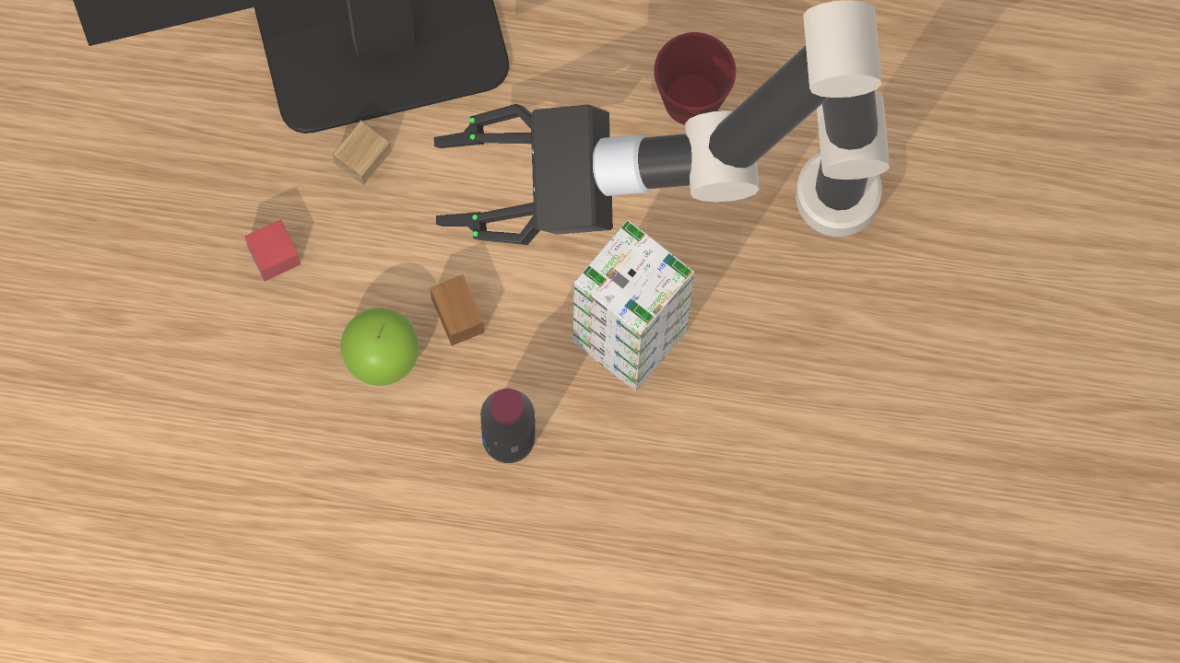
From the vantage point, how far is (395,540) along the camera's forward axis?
11.738 feet

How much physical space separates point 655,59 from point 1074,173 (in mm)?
410

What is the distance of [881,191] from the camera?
3.635 metres

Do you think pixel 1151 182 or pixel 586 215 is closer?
pixel 586 215

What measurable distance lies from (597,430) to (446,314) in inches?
6.89

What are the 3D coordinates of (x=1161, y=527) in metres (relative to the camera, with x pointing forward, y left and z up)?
(3.588, -0.522, -0.179)

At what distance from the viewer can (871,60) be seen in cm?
322.3

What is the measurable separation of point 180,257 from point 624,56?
45.8cm

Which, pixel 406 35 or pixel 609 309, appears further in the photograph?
pixel 406 35

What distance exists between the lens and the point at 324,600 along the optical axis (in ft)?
11.690

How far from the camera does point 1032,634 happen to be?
3562 millimetres

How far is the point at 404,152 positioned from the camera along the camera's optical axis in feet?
12.049

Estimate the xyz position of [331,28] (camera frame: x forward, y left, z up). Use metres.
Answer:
(3.692, 0.243, 0.285)

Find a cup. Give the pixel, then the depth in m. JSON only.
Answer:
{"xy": [693, 75], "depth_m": 3.690}

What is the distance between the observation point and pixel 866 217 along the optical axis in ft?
11.899

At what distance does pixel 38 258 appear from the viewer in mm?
3643

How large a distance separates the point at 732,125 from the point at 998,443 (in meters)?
0.449

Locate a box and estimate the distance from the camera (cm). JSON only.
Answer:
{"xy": [631, 305], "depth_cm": 342.0}
